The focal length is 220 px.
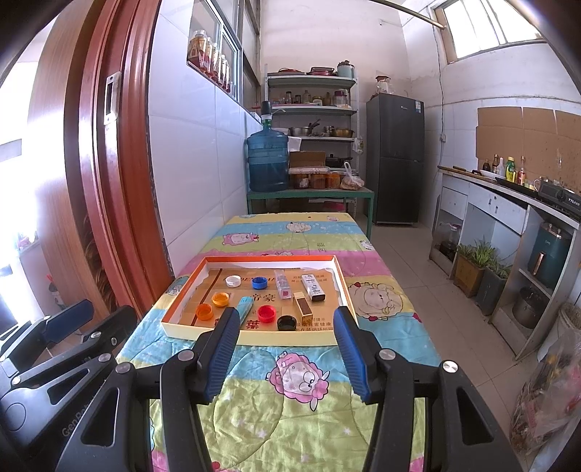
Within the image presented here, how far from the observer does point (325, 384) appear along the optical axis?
24.2 centimetres

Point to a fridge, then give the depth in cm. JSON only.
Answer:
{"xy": [396, 160], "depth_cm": 201.0}

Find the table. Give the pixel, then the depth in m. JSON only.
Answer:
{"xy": [291, 399], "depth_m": 0.224}

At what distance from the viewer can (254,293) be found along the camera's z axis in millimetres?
414

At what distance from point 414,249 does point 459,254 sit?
0.598m

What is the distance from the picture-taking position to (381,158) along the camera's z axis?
201.7 centimetres

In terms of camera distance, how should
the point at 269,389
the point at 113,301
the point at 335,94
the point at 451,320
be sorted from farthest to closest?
the point at 335,94, the point at 451,320, the point at 113,301, the point at 269,389

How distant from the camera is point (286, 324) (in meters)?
0.333

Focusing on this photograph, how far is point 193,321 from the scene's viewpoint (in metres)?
0.345

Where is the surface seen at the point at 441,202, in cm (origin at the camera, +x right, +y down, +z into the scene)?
(116.9, -39.1, 138.1)

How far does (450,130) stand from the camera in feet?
5.170

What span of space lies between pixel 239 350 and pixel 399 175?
7.874 feet

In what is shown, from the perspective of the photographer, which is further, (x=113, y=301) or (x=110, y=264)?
(x=113, y=301)

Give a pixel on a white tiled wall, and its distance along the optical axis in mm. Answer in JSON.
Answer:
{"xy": [196, 174], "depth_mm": 608}

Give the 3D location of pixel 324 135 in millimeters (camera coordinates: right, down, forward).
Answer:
(387, -1262, 2136)

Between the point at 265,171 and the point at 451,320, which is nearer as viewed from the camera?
the point at 451,320

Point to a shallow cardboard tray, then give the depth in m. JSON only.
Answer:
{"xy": [254, 336], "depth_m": 0.293}

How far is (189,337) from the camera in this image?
0.304 metres

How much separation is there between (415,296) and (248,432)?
4.276 feet

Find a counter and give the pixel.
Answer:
(508, 203)

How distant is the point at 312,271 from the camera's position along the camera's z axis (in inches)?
19.22

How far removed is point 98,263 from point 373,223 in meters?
2.429
